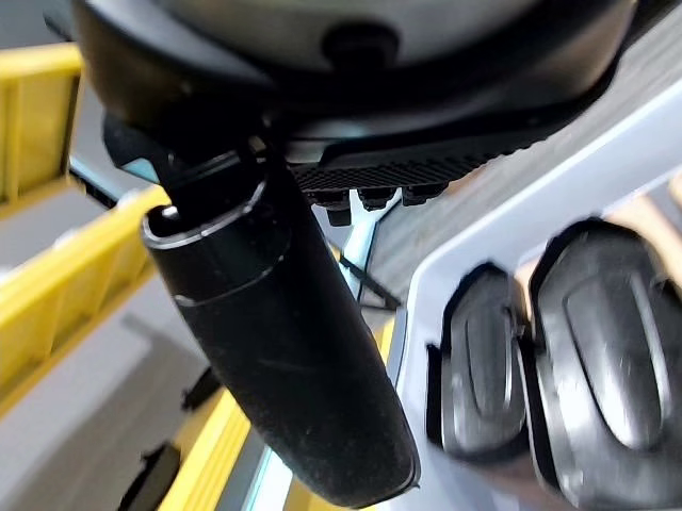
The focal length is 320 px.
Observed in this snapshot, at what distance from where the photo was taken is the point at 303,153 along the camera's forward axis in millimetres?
69

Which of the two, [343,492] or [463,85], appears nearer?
[463,85]

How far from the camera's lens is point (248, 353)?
0.07 meters

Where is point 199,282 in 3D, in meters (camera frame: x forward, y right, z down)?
(0.061, -0.027, 0.003)

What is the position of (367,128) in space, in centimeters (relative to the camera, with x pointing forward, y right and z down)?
(6.4, 0.5, -2.8)

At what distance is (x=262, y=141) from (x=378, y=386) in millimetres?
63

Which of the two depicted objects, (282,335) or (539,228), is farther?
(539,228)

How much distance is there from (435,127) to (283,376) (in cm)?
6.0

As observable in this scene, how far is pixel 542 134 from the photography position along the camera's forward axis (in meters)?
0.06

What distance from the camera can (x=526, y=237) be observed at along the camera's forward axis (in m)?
0.46

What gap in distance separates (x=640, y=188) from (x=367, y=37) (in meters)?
0.50

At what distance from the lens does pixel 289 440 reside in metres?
0.07

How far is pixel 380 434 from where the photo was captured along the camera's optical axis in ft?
0.27

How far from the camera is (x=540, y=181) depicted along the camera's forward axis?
43.5 centimetres

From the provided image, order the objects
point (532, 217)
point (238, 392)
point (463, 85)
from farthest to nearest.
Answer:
point (532, 217) > point (238, 392) > point (463, 85)

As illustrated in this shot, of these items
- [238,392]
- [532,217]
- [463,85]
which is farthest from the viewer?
[532,217]

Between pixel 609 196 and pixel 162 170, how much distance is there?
508 mm

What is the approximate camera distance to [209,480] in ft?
1.62

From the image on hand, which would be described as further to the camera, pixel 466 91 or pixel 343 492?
pixel 343 492

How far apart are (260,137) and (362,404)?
2.51 inches

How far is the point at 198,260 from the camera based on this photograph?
60 millimetres

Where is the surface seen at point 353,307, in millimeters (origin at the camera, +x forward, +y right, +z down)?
(78, 3, 10)
